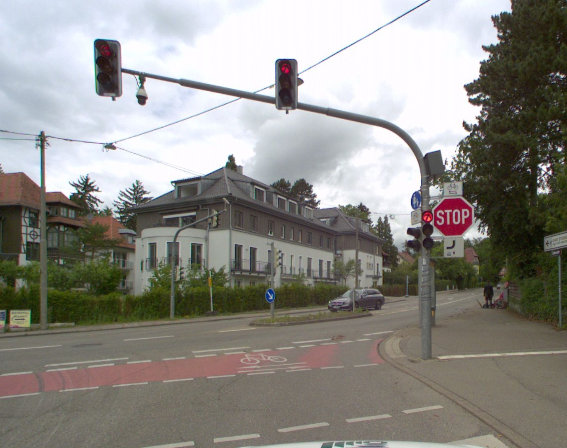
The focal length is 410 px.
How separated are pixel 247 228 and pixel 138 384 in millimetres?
32920

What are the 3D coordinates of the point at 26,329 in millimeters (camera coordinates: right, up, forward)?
(-12565, -5337, 22032)

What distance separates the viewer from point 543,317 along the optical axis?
1404 centimetres

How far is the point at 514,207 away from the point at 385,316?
822 cm

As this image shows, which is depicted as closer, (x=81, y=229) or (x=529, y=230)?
(x=529, y=230)

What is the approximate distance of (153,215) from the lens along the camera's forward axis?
42.8 m

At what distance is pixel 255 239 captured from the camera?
4021cm

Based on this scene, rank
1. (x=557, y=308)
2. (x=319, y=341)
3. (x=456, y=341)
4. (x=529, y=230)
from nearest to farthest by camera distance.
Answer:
(x=456, y=341) < (x=319, y=341) < (x=557, y=308) < (x=529, y=230)

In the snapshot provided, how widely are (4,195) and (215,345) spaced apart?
4713 cm

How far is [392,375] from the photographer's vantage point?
669 centimetres

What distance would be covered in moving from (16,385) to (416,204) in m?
8.29

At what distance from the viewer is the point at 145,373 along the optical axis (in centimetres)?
766

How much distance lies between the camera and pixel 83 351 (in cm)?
1140

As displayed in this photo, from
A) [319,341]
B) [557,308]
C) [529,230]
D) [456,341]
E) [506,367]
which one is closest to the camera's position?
[506,367]

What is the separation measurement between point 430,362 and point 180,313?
71.7ft

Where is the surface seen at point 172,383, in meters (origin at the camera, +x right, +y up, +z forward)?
(-1.80, -2.61, 6.78)

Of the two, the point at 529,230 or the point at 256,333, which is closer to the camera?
the point at 256,333

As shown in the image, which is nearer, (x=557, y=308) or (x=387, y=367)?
(x=387, y=367)

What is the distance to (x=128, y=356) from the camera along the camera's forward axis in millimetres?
10048

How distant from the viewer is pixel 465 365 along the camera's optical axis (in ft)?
23.6

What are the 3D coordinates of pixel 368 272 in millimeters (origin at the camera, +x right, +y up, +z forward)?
(13571, -7457, 62134)

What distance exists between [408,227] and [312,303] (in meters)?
27.0

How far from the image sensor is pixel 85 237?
146ft
